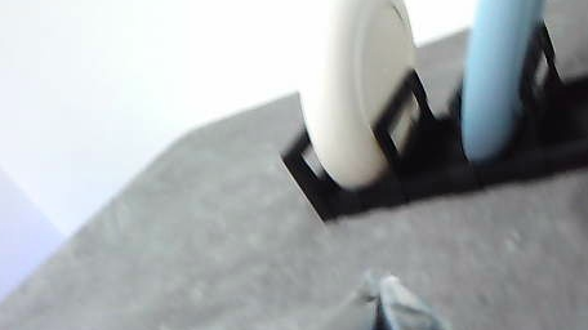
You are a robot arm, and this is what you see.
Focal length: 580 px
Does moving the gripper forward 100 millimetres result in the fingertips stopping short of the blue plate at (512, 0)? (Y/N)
Y.
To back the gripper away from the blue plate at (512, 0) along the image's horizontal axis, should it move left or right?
Left.
